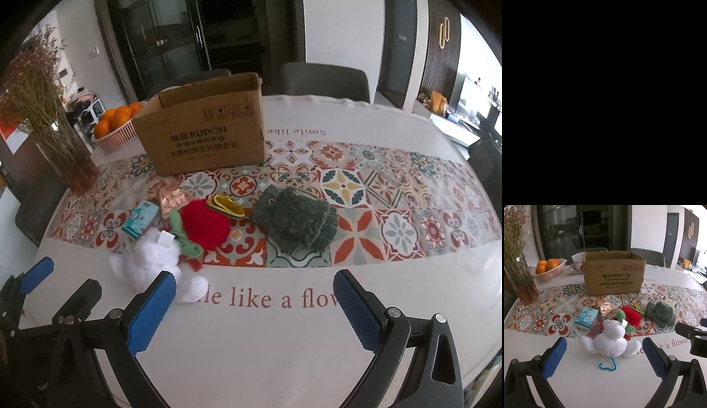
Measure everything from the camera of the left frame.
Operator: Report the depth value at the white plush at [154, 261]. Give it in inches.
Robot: 8.2in.
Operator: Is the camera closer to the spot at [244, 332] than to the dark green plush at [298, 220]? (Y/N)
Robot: Y.
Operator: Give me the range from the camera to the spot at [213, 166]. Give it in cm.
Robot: 37.2cm.
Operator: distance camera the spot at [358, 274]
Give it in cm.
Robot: 23.5cm.
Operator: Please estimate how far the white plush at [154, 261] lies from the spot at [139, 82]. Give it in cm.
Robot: 187.5cm.
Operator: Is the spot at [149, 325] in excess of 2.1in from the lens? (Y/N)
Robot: Y.
